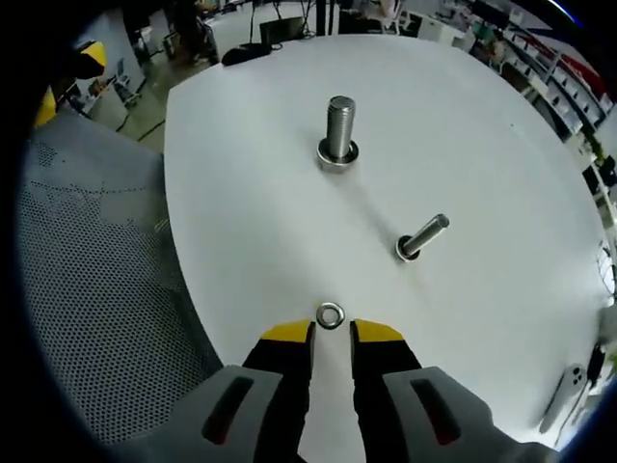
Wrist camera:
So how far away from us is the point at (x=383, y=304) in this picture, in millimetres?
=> 137
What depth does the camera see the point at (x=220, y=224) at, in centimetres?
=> 15.8
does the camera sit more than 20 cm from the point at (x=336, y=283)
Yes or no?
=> No.
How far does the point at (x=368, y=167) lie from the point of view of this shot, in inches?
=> 7.1
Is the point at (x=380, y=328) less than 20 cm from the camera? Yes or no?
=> Yes.
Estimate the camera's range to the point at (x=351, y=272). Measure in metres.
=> 0.145
